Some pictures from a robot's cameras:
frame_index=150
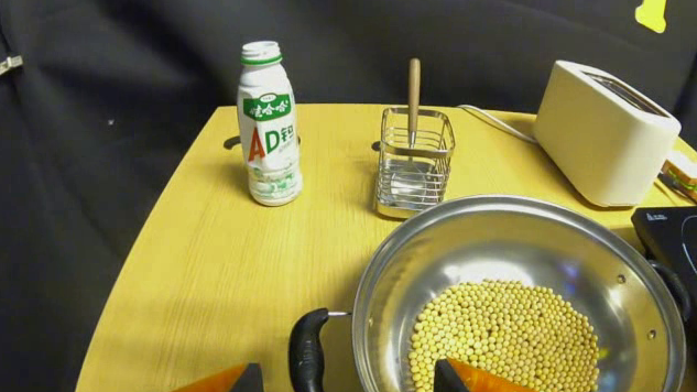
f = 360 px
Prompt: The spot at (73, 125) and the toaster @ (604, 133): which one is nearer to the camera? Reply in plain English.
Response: The toaster @ (604, 133) is closer to the camera.

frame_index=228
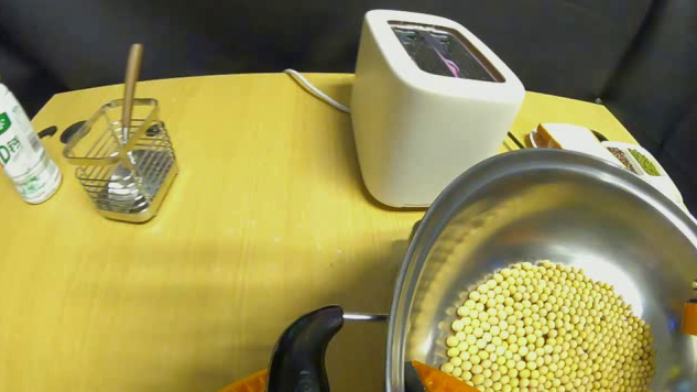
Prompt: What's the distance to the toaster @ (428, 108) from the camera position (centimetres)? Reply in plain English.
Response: Somewhere near 26.0 centimetres.

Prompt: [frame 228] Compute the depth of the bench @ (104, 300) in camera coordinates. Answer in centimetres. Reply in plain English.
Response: It's roughly 25.2 centimetres from the lens.

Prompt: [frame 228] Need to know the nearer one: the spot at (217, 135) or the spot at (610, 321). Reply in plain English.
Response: The spot at (610, 321), I think.

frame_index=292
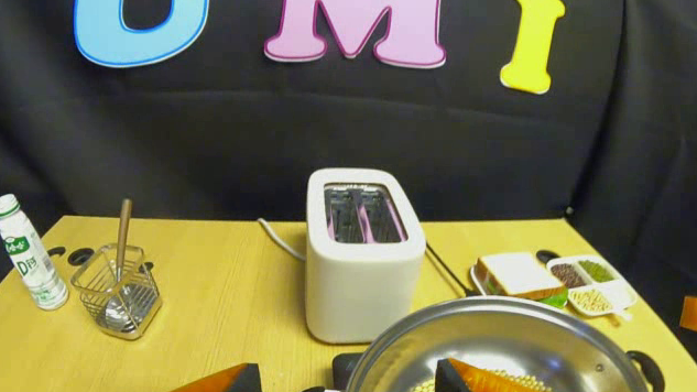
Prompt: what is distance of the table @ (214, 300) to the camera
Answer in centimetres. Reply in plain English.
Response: Maybe 45.4 centimetres.

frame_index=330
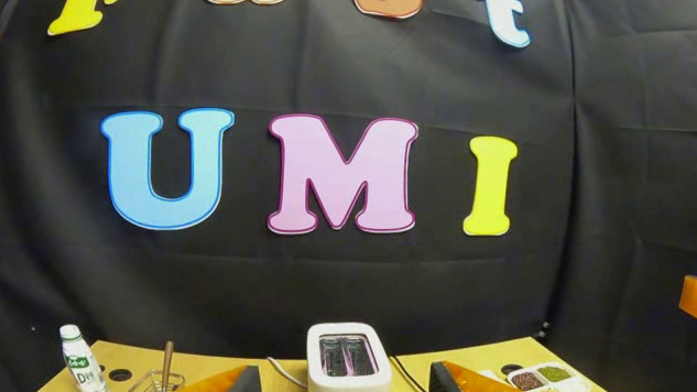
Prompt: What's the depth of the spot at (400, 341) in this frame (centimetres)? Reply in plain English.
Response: It's roughly 87.4 centimetres from the lens.

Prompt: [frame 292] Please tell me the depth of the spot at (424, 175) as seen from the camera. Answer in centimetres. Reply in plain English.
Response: The camera is 78.0 centimetres from the spot at (424, 175).

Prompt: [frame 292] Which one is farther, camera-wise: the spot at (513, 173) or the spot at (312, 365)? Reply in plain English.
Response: That's the spot at (513, 173).

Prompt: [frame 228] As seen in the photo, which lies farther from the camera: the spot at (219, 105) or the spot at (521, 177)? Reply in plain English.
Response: The spot at (219, 105) sits farther back.

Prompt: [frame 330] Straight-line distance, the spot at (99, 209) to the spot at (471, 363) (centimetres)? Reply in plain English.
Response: About 96.6 centimetres, straight-line.

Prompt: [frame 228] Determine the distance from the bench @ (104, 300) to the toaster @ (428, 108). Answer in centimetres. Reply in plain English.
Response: They're about 33.9 centimetres apart.

